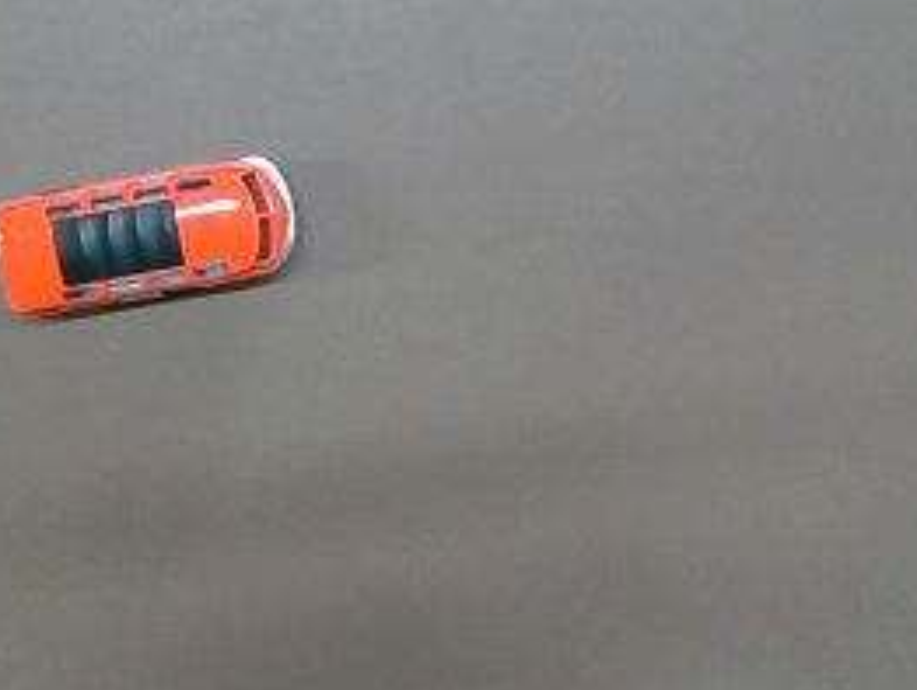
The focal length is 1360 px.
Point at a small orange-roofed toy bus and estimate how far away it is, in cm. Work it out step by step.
Position in the image: (201, 225)
Edge pixels: (134, 175), (156, 296)
Span in pixels = √((156 - 134)² + (296 - 175)²) = 123 px
True span ≈ 5.1 cm
Distance = focal length · true span / span in pixels = 1360 · 5.1 / 123 = 56.4 cm
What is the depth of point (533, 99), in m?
0.59
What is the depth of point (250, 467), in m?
0.62
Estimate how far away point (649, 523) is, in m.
0.62
